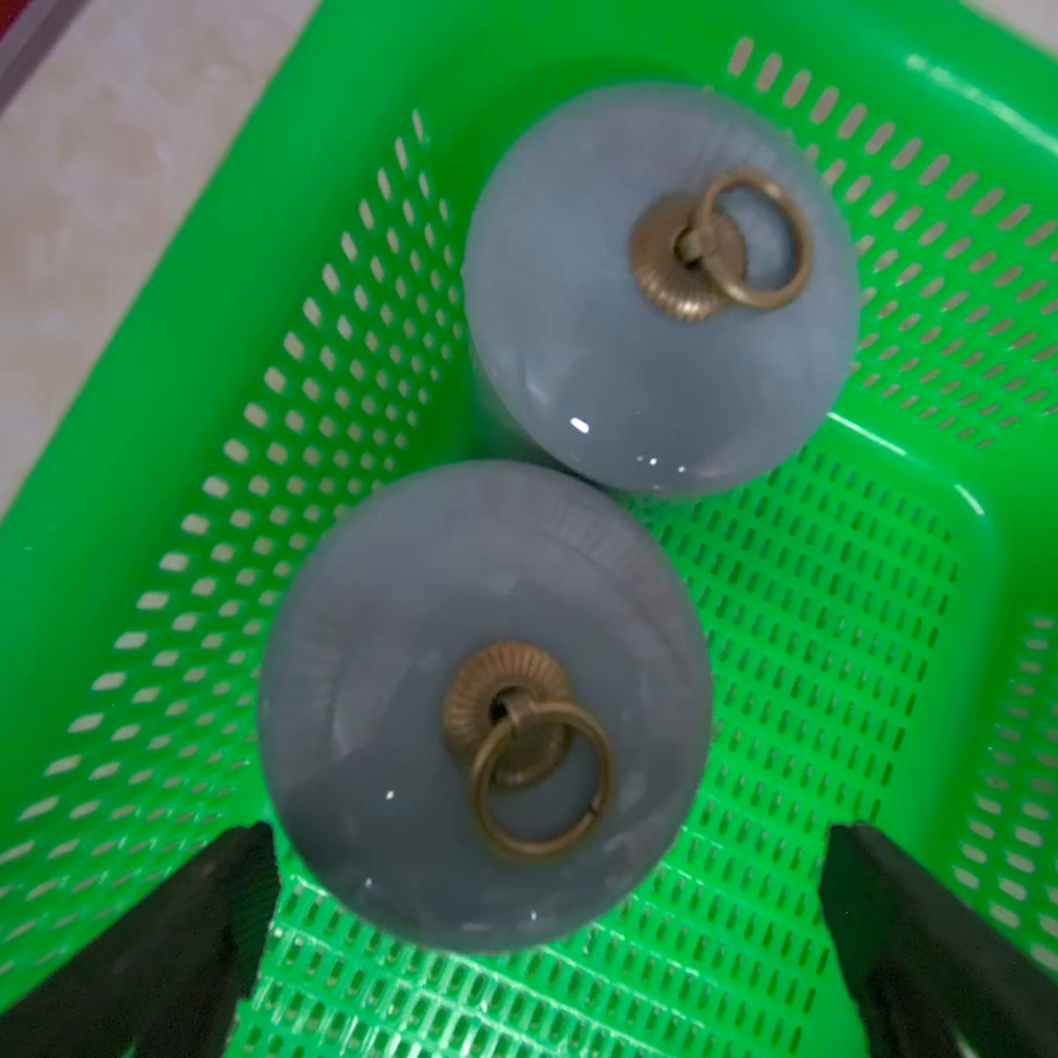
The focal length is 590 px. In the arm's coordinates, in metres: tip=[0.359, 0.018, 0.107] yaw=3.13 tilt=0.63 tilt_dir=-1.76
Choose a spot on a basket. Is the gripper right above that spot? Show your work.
Basket: pixel (1046, 174)
Spot straight below the gripper: (540, 857)
Gap right in the image: about 0.112 m
Gap up in the image: about 0.125 m
Image right, in the arm's axes = (cos(yaw), sin(yaw)) = (cos(3.13), sin(3.13)) = (-1.000, 0.012)
Image up, in the arm's axes = (-sin(yaw), cos(yaw)) = (-0.012, -1.000)
Move = gap right * image right + gap up * image up = 0.112 * (-1.000, 0.012) + 0.125 * (-0.012, -1.000) = (-0.114, -0.124) m
Target = tip + move = (0.359, 0.018) + (-0.114, -0.124) = (0.245, -0.106) m
Length of the move = sqrt((-0.114)^2 + (-0.124)^2) = 0.168 m
Lined up (within 0.02 m)? 0.168 >= 0.02, so no
